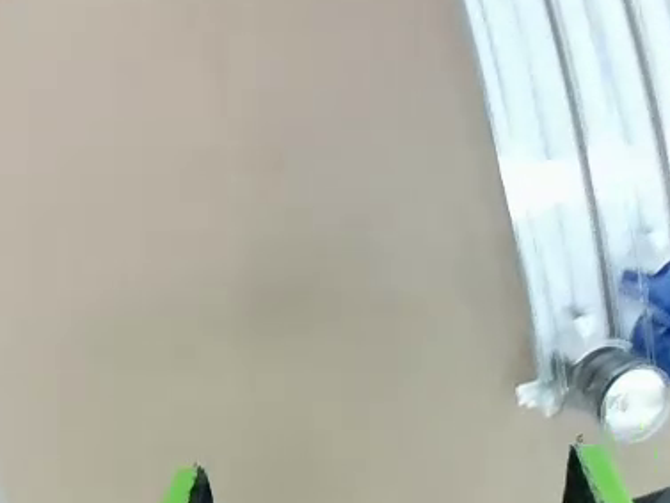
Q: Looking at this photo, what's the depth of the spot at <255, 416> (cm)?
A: 50.7cm
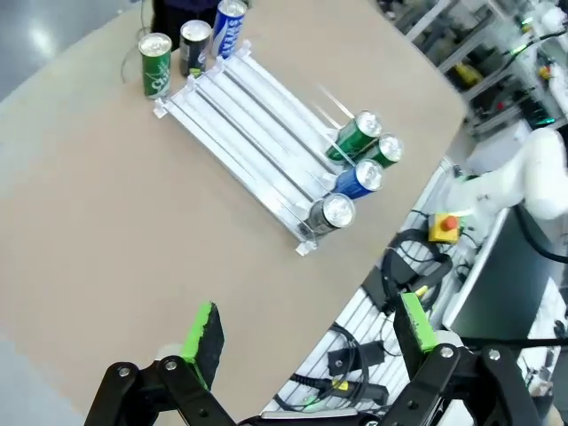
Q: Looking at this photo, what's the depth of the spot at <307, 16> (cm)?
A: 70.5cm
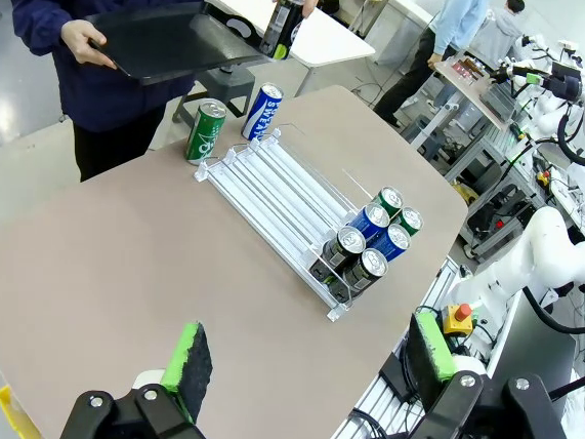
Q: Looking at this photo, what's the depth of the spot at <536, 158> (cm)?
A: 235.6cm
